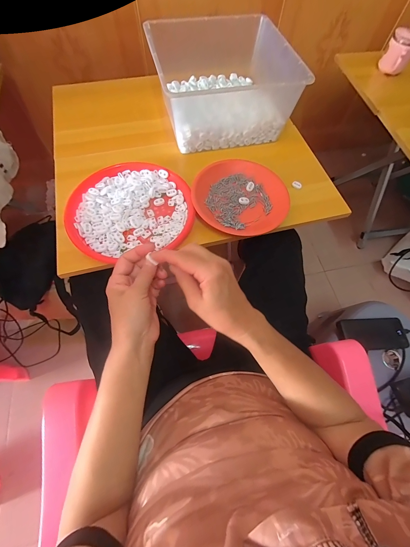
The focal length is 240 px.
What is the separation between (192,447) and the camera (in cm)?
28.3

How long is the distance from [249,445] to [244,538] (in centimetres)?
8.8

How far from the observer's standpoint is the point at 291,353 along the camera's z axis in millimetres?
322

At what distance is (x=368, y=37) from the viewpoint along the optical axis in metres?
0.888

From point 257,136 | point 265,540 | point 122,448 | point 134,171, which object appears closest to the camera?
point 265,540

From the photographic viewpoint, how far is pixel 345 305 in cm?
93.9

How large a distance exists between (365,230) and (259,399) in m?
0.945

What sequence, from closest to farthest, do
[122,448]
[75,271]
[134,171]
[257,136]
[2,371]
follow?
[122,448] → [75,271] → [134,171] → [257,136] → [2,371]

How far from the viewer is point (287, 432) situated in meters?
0.295

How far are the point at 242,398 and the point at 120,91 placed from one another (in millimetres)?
773

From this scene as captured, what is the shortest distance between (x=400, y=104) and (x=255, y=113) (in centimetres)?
48.2

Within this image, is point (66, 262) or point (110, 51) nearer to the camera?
point (66, 262)

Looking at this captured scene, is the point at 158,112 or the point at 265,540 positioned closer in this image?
the point at 265,540

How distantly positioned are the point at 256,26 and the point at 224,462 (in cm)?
84.9

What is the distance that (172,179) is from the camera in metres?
0.511

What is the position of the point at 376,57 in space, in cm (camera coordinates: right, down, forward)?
(49.4, -62.5, 70.6)

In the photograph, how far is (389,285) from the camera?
3.106 feet

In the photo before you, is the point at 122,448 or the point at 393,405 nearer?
the point at 122,448

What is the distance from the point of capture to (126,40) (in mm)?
725

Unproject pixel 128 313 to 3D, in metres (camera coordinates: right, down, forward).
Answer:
(-0.089, 0.047, 0.283)

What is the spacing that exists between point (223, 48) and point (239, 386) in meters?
0.782

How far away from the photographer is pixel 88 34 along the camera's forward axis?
69.7cm

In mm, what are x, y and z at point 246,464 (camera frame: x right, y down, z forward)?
(43, 201, 257)
